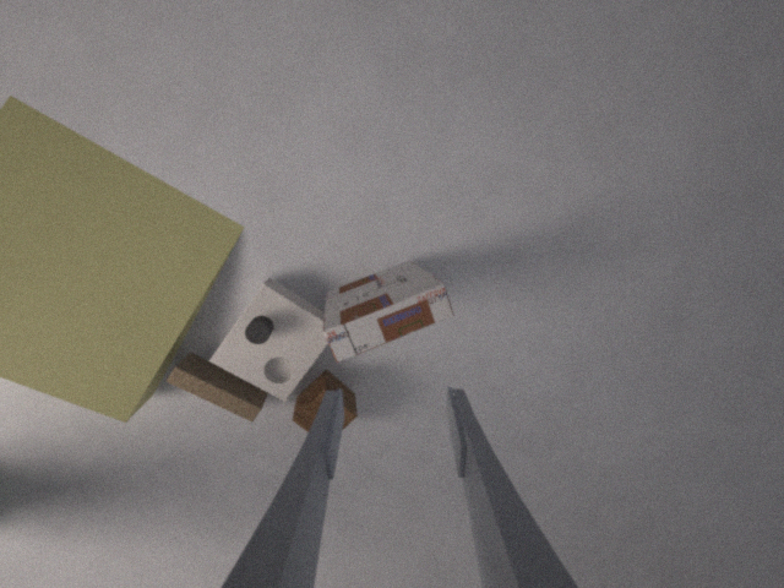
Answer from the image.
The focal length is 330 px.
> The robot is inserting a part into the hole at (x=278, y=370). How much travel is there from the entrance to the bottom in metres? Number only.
0.007
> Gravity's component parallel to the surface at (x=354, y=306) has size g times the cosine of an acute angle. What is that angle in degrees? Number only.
0
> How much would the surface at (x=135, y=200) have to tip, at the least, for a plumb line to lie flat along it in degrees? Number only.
77
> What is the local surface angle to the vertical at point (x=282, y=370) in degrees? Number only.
89
